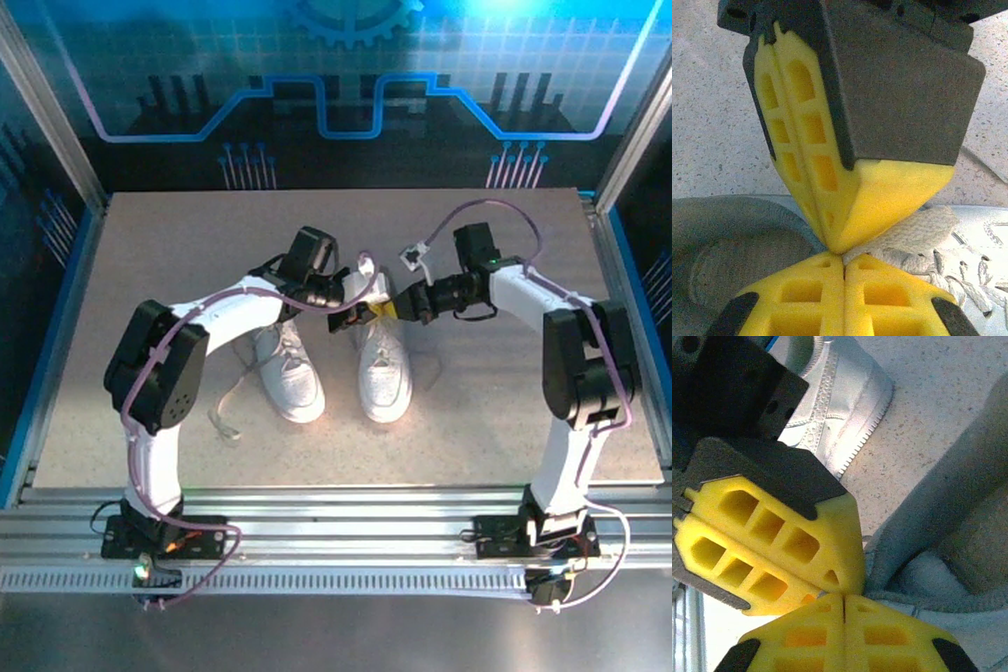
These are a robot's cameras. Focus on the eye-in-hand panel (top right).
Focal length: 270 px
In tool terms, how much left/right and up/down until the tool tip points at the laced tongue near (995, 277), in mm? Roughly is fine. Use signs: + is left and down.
[-63, +20]
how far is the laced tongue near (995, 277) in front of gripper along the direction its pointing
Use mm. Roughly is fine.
14
